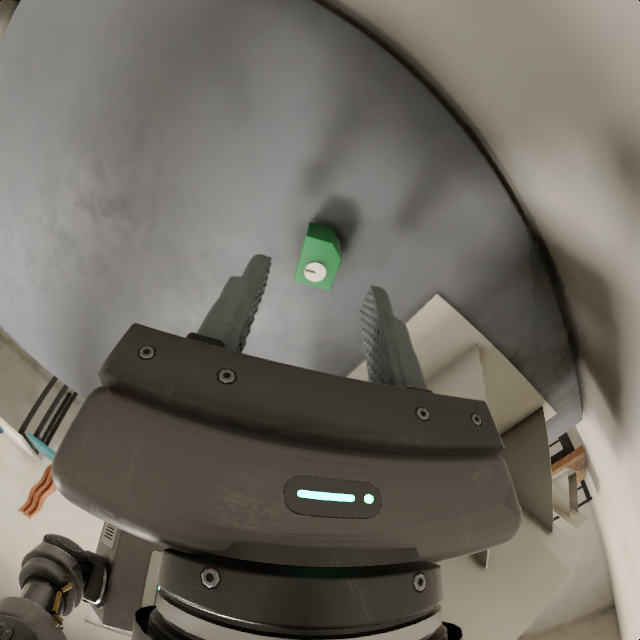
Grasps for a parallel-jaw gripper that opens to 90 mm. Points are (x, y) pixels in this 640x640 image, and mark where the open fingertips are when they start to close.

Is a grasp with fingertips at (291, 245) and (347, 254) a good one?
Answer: Yes

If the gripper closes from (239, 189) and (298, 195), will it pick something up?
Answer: No

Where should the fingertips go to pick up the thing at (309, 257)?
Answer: [[287, 240], [351, 260]]

